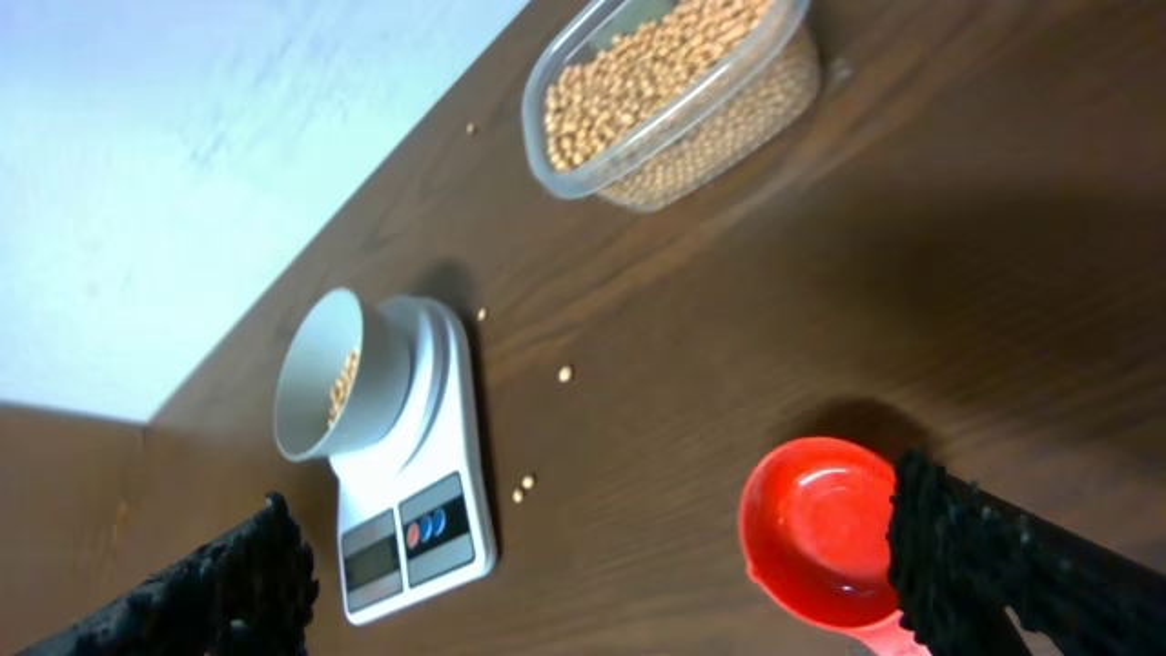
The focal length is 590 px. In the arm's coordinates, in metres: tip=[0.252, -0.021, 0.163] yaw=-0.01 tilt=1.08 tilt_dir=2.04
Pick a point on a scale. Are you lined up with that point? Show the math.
Scale: pixel (414, 534)
Going straight down, the gripper lands at: (893, 591)
Gap right in the image ~ -0.278 m
Gap up in the image ~ 0.040 m
Image right, in the arm's axes = (cos(yaw), sin(yaw)) = (cos(-0.01), sin(-0.01)) = (1.000, -0.010)
Image up, in the arm's axes = (-sin(yaw), cos(yaw)) = (0.010, 1.000)
Move = gap right * image right + gap up * image up = -0.278 * (1.000, -0.010) + 0.040 * (0.010, 1.000) = (-0.278, 0.043) m
Goal = tip + move = (0.252, -0.021) + (-0.278, 0.043) = (-0.026, 0.022) m
Length of the move = sqrt((-0.278)**2 + 0.043**2) = 0.281 m
Lined up (within 0.02 m)? 0.281 >= 0.02, so no
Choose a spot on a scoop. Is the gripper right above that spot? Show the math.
Scoop: pixel (820, 485)
Going straight down, the gripper lands at: (893, 591)
Gap right in the image ~ -0.013 m
Gap up in the image ~ 0.037 m
Image right, in the arm's axes = (cos(yaw), sin(yaw)) = (cos(-0.01), sin(-0.01)) = (1.000, -0.010)
Image up, in the arm's axes = (-sin(yaw), cos(yaw)) = (0.010, 1.000)
Move = gap right * image right + gap up * image up = -0.013 * (1.000, -0.010) + 0.037 * (0.010, 1.000) = (-0.013, 0.037) m
Goal = tip + move = (0.252, -0.021) + (-0.013, 0.037) = (0.239, 0.016) m
Length of the move = sqrt((-0.013)**2 + 0.037**2) = 0.039 m
Lined up (within 0.02 m)? 0.039 >= 0.02, so no
